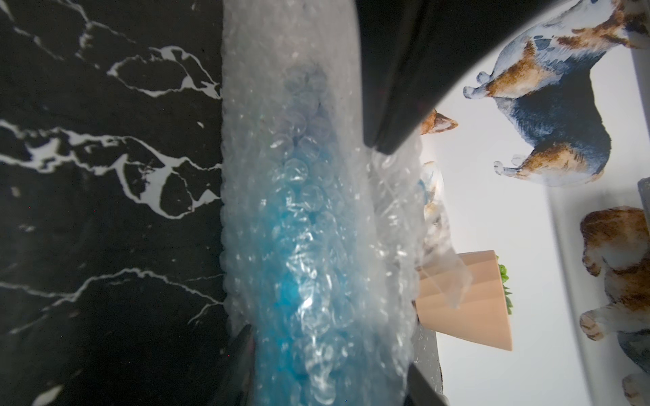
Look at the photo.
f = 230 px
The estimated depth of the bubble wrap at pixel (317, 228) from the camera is 9 centimeters.
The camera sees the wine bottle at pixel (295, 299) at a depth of 8 centimeters.
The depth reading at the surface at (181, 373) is 9 centimeters.
